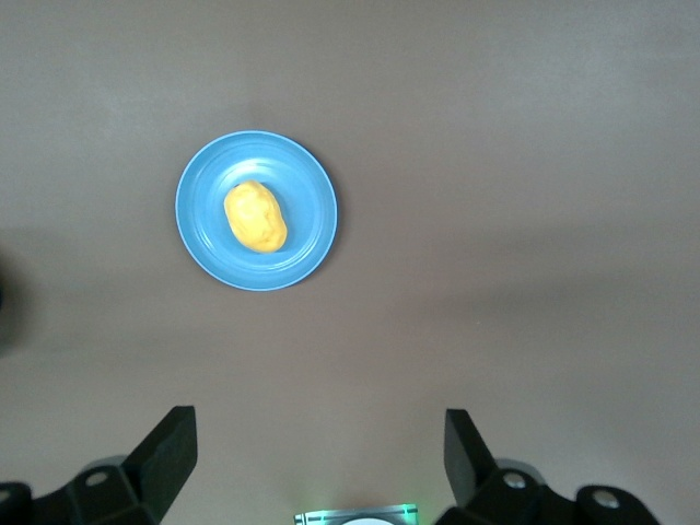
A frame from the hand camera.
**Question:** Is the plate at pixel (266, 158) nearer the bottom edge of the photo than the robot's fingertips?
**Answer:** No

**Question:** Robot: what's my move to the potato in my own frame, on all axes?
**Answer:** Left by 10.4 cm; up by 8.7 cm; forward by 34.6 cm

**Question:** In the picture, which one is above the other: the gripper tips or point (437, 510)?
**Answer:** The gripper tips

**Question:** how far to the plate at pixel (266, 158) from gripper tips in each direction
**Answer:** Left by 9.2 cm; up by 14.8 cm; forward by 37.7 cm

